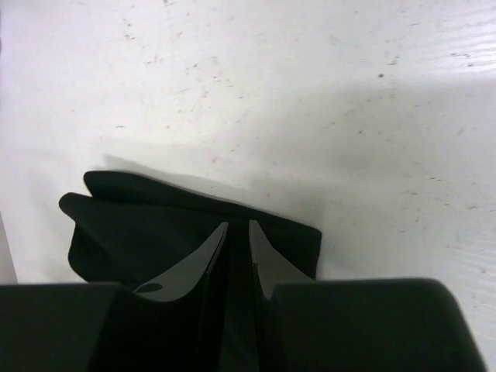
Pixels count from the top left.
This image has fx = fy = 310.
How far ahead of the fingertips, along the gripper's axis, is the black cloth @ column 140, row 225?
3.7 cm
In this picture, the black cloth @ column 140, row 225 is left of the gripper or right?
Left
